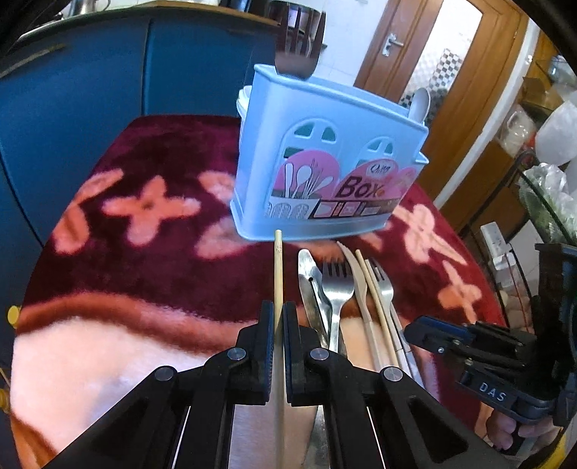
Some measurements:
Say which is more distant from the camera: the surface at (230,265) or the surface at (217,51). surface at (217,51)
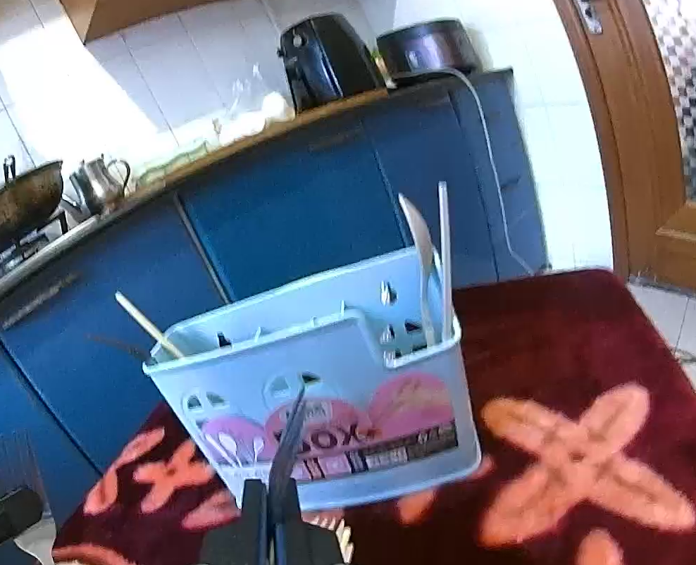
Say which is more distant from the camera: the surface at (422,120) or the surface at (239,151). surface at (422,120)
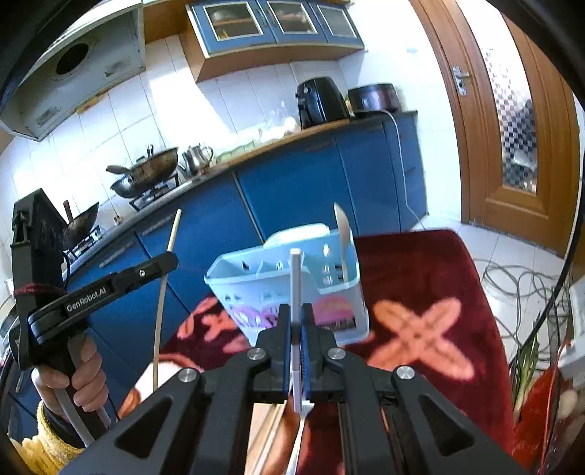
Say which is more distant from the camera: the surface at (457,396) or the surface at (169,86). surface at (169,86)
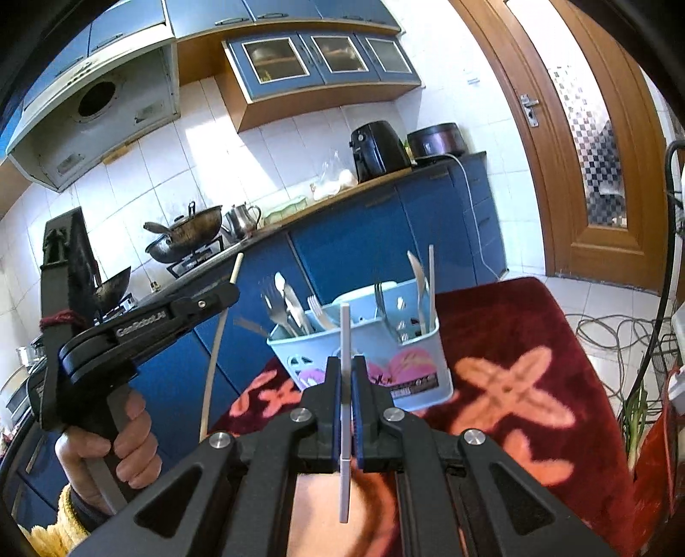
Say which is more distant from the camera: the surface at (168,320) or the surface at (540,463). surface at (540,463)
